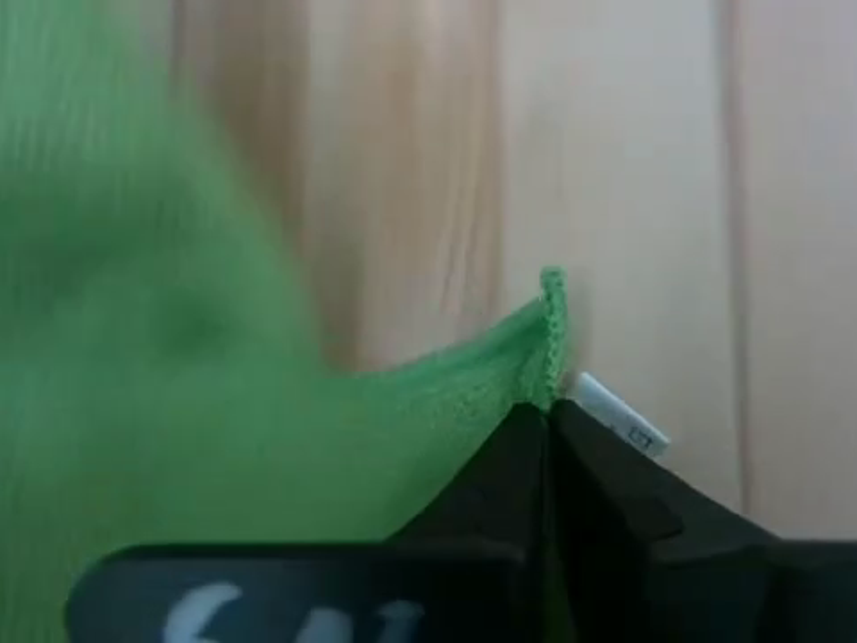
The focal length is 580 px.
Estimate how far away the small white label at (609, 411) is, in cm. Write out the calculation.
Physical size: about 2.0 cm
Edges: (575, 383), (661, 452)
Size in the image = sqrt((661 - 575)^2 + (452 - 383)^2) = 110 px
Distance from the camera = focal length * physical size / size in the image = 580 * 2.0 / 110 = 10.5 cm
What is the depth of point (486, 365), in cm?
11.2
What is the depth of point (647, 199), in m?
0.112
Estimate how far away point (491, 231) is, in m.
0.116
